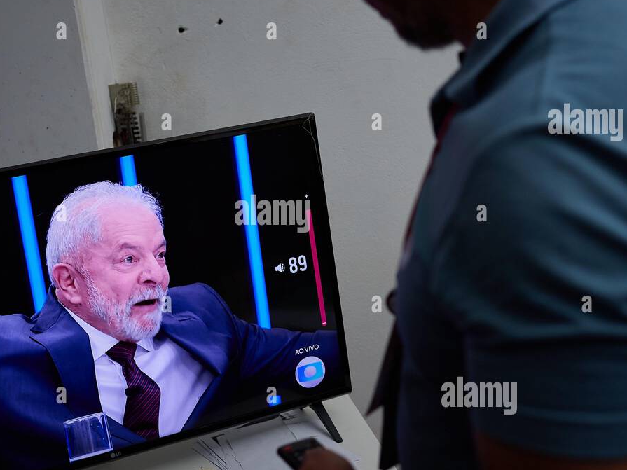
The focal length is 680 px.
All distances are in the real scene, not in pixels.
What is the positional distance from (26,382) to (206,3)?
988mm

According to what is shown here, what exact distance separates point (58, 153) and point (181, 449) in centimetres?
76

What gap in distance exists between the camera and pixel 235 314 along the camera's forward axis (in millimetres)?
1236

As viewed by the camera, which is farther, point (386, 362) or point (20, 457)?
point (20, 457)

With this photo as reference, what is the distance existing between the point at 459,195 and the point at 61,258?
87 cm

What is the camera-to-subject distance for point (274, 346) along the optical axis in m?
1.27

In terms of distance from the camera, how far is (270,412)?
129 centimetres

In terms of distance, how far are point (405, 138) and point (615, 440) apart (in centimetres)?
139

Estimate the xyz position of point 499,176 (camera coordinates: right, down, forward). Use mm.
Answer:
(107, -34, 398)

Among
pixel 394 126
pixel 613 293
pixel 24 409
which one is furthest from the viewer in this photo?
pixel 394 126

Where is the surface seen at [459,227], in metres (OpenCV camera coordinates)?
(0.09, 0.00, 0.42)

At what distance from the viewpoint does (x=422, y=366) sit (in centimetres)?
49

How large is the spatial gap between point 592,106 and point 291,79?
52.6 inches

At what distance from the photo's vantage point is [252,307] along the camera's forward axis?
125 cm

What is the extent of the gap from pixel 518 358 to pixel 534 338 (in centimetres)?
2

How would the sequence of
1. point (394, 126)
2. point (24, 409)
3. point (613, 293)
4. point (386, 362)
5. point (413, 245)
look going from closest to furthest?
1. point (613, 293)
2. point (413, 245)
3. point (386, 362)
4. point (24, 409)
5. point (394, 126)

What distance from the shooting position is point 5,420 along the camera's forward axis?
1120 mm

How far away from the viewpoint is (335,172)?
176 cm

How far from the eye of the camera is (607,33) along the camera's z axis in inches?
17.1

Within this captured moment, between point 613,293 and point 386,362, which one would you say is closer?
point 613,293

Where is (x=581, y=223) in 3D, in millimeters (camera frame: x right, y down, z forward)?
(149, -6, 390)

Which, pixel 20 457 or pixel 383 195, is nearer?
pixel 20 457

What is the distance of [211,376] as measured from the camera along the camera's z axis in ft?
4.06
